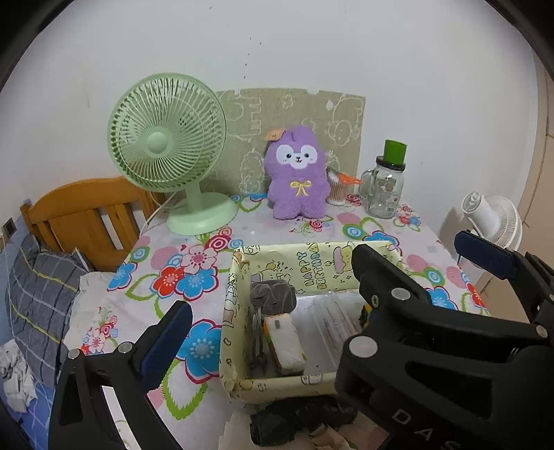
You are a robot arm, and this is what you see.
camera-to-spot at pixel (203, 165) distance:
13.0 inches
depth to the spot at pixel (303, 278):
10.4 inches
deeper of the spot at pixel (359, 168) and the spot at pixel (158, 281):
the spot at pixel (359, 168)
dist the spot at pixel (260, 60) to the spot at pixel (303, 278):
19.2 inches
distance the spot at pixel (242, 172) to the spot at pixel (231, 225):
6.9 inches
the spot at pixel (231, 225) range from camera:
17.9 inches
